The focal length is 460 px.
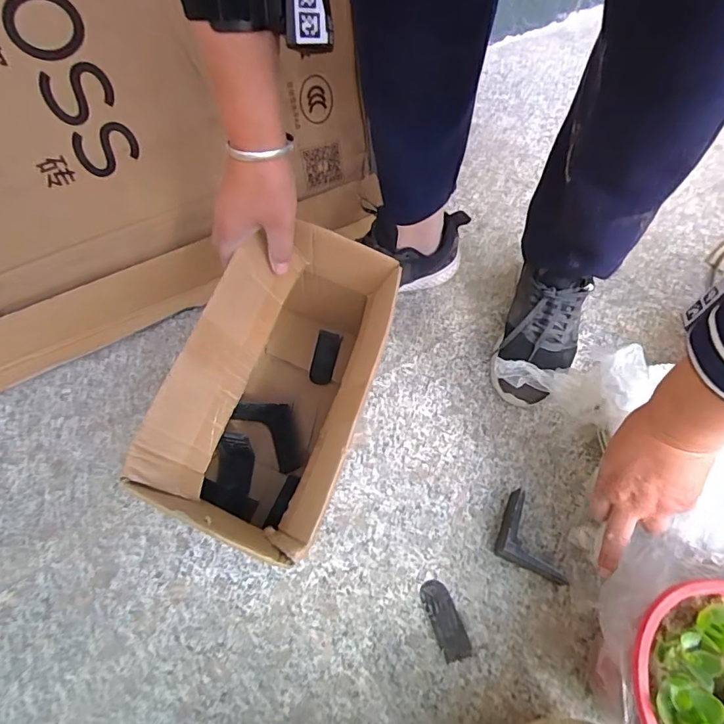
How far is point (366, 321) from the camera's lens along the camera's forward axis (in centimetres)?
48.0

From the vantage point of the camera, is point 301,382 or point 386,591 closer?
point 386,591

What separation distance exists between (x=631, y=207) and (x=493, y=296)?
0.890 ft

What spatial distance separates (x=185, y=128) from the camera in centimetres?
59.1

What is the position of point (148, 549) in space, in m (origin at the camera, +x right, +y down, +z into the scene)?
(-0.238, 0.209, 0.514)

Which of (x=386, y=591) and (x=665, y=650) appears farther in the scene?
(x=386, y=591)

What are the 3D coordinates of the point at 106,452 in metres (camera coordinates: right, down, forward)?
(-0.311, 0.111, 0.562)

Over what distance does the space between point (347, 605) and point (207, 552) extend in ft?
0.537

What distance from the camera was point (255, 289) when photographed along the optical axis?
456 millimetres

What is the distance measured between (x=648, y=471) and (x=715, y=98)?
29.6cm

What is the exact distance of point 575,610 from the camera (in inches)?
19.78

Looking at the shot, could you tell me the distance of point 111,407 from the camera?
59.1cm

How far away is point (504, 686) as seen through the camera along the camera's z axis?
1.537ft

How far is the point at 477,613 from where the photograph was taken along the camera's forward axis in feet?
1.634

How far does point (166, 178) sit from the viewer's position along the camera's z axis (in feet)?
2.005

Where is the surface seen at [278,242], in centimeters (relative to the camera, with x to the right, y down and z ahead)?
(-7.8, -11.2, 43.4)

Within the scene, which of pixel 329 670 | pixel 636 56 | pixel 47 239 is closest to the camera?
pixel 636 56

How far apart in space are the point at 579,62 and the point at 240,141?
97.7cm

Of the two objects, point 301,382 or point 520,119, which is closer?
point 301,382

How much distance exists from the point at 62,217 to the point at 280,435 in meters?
0.400

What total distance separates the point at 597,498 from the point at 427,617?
21.6 cm

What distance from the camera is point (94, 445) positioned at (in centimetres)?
56.6

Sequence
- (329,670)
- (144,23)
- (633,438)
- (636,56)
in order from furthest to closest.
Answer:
(144,23) > (329,670) > (633,438) > (636,56)
